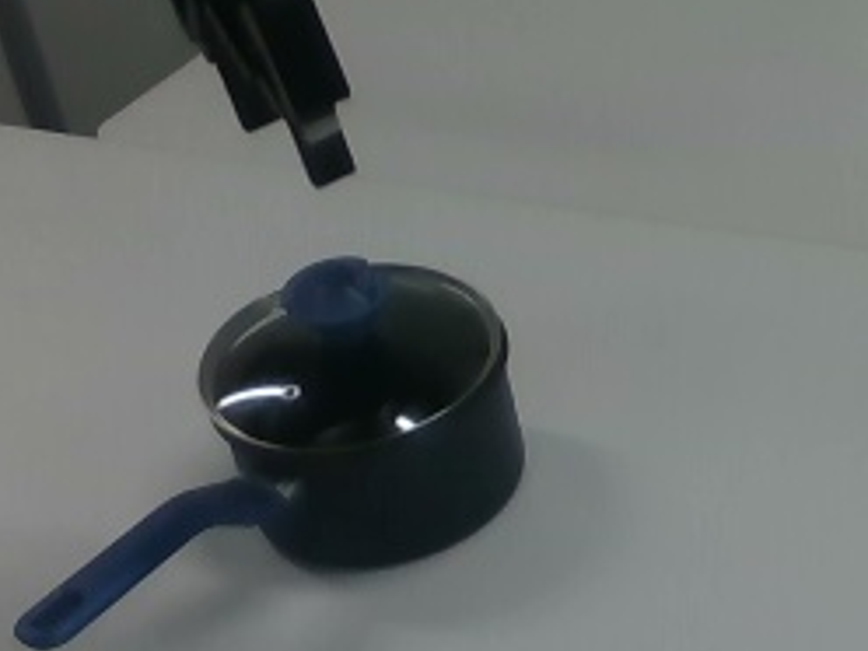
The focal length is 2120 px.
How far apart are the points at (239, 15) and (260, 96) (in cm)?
10.8
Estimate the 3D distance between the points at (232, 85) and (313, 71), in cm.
9.8
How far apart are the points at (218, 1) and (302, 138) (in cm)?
7.1
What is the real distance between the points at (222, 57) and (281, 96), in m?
0.097
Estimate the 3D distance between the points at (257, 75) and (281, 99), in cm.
1.6
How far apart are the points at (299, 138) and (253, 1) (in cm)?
7.5
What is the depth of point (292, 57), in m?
0.929
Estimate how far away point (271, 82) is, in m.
0.954
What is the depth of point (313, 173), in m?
0.978
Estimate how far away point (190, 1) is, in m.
0.977
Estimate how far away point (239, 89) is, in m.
1.043
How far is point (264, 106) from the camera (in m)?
1.054
